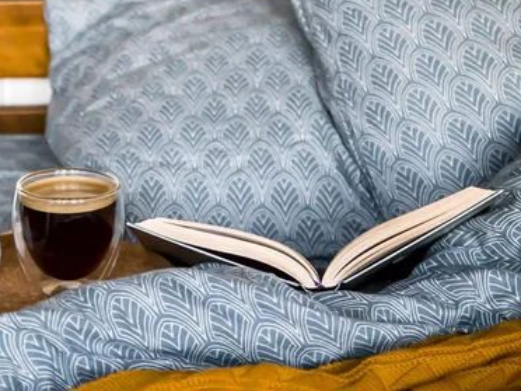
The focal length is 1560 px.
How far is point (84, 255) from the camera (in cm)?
131.7
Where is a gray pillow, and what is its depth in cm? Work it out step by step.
Pixel: (202, 111)
Edge pixels: (45, 13), (376, 220)
Size in pixels = √((376 − 45)² + (220 − 13)²) = 390 px
Physical size ≈ 40.2 cm
Distance = focal length × physical size ÷ size in pixels = 1560 × 40.2 ÷ 390 = 160.8 cm
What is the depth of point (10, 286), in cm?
133.0
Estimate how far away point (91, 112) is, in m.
1.67
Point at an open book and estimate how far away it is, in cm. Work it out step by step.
Pixel: (297, 265)
Edge pixels: (149, 248), (502, 195)
Size in pixels = √((502 − 149)² + (248 − 195)²) = 357 px
Physical size ≈ 30.1 cm
Distance = focal length × physical size ÷ size in pixels = 1560 × 30.1 ÷ 357 = 131.5 cm
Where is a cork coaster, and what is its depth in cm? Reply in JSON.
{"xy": [4, 285], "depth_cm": 133.3}
